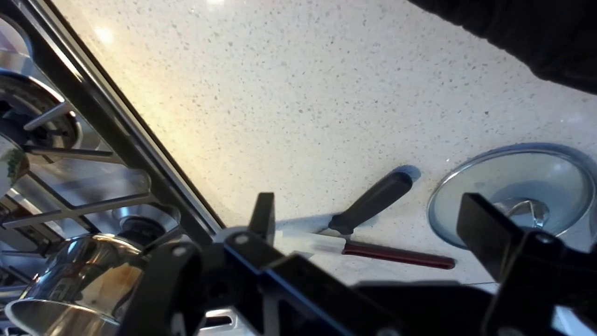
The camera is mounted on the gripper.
Q: Find the distance between the dark red handle at column 401, row 255 and the black handle at column 376, row 201. No need to be exact.
A: 13 cm
Q: What's the camera depth reading for the black handle at column 376, row 201? No need to be exact.
A: 40 cm
Q: How far off is the point at column 103, row 73 from whoever took this picture? No need to be exact.
A: 34 cm
Q: Between the dark red handle at column 401, row 255 and the counter at column 299, row 107, which is further from where the shot was taken?
A: The dark red handle
Q: Work out how far the point at column 386, row 109 is from the camera's viewpoint. No need to be exact.
A: 34 cm
Q: Distance of the point at column 44, row 162 from the lens? No need to be exact.
A: 43 cm
Q: Say how far the counter at column 299, row 107 is from the point at column 478, row 263. No need to be exact.
A: 35 cm
